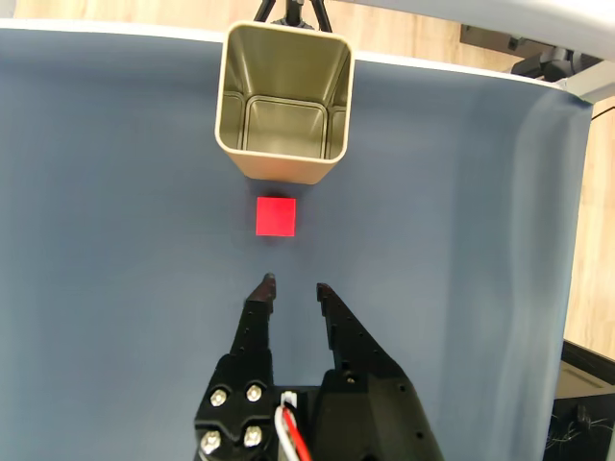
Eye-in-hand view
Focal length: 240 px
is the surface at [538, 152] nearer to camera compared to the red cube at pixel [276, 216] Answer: no
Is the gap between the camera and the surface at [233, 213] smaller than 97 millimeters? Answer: no
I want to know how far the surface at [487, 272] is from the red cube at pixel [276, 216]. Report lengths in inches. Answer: roughly 8.6 inches
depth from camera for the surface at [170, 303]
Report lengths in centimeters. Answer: roughly 21.0 centimeters
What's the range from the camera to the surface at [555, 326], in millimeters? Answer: roughly 243 millimeters
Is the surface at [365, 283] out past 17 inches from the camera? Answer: no
